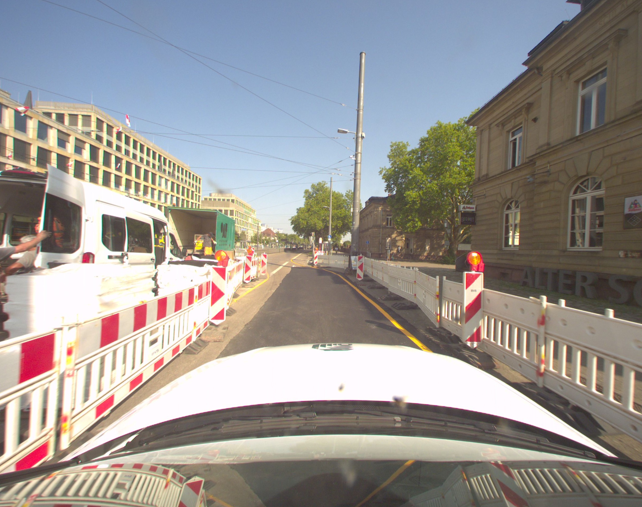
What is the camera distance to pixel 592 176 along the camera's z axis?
8746 mm

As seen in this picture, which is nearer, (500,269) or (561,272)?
(561,272)

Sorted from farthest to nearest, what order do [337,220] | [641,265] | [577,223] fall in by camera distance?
1. [337,220]
2. [577,223]
3. [641,265]

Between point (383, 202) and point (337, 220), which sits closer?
point (383, 202)

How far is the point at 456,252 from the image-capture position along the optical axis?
4368cm

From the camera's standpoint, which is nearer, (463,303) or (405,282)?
(463,303)

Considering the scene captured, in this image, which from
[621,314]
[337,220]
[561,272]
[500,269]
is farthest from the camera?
[337,220]

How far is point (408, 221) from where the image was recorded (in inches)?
1295

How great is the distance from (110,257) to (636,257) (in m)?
14.1

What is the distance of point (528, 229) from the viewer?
460 inches

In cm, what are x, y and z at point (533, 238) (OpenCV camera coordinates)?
(967, -66, 1087)

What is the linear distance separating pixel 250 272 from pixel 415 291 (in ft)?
22.0

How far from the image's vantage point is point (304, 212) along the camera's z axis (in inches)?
2310

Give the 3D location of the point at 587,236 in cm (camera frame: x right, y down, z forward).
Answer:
(998, -61, 889)

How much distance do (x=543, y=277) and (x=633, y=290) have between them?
3.45m

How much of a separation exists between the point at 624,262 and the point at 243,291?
42.2 feet

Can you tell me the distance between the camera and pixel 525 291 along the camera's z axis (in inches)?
379

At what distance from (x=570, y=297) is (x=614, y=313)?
6.82 ft

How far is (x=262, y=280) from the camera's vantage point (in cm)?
1204

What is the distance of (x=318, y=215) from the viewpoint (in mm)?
57192

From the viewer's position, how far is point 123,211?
5549 millimetres

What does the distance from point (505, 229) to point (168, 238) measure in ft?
53.5

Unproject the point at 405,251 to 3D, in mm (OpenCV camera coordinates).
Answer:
(15592, -420, 44897)
